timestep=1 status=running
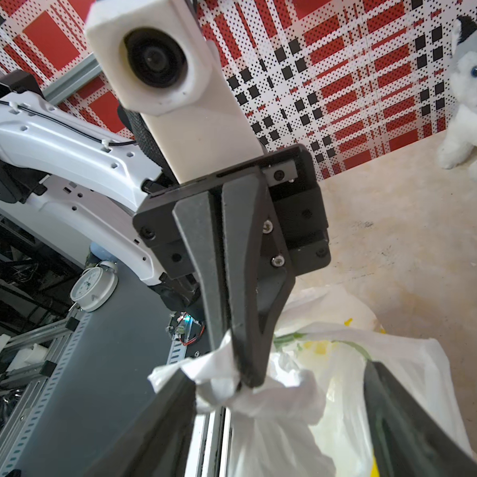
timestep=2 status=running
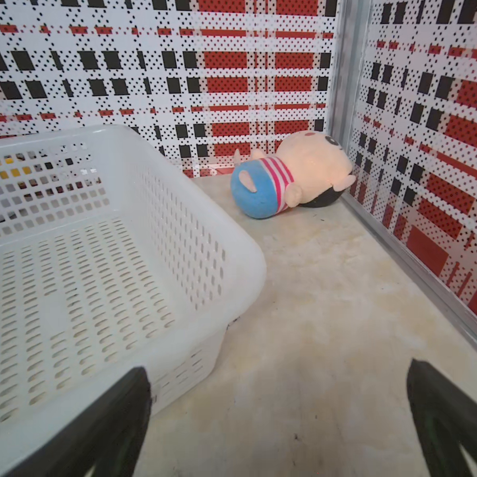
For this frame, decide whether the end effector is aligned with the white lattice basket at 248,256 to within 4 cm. Yep
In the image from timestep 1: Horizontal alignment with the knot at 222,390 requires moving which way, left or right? From what I can see, left.
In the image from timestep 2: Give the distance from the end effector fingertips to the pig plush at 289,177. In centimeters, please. About 28.6 cm from the pig plush at 289,177.
